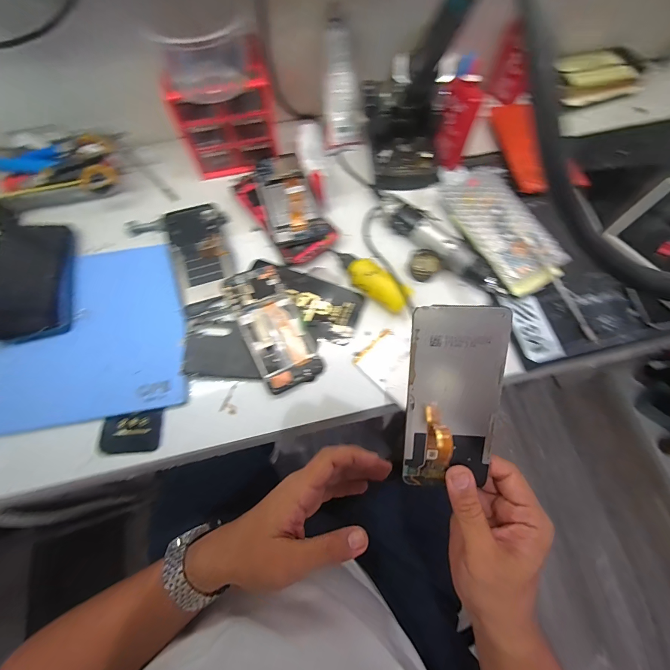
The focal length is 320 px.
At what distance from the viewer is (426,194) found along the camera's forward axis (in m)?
0.455

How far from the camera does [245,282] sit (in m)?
0.401

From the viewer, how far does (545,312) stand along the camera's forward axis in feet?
1.301

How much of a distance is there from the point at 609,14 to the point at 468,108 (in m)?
0.394

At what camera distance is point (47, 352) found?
387mm

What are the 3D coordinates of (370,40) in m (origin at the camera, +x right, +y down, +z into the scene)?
(0.053, -0.440, 0.475)

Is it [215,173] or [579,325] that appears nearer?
[579,325]

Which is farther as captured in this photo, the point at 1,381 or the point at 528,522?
the point at 1,381

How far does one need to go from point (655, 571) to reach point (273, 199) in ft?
4.786

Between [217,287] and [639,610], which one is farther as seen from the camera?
[639,610]

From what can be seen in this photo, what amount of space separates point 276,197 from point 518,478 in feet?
1.384

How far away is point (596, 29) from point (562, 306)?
54.0cm

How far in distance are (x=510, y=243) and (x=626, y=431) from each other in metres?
1.065

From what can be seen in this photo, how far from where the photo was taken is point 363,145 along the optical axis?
49.7cm

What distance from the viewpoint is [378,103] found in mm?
418

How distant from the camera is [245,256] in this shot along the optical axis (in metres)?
0.430

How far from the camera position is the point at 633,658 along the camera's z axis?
2.811 feet

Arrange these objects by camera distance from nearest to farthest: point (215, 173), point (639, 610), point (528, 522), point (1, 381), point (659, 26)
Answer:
point (528, 522)
point (1, 381)
point (215, 173)
point (659, 26)
point (639, 610)

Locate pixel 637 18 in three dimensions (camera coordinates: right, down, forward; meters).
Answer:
(0.506, -0.530, 0.533)

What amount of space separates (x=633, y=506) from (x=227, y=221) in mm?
1432

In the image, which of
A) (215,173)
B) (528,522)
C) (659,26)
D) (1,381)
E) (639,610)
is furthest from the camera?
(639,610)

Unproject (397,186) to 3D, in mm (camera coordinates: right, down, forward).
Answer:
(94, -223, 478)

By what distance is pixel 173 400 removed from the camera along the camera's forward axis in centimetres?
36.0
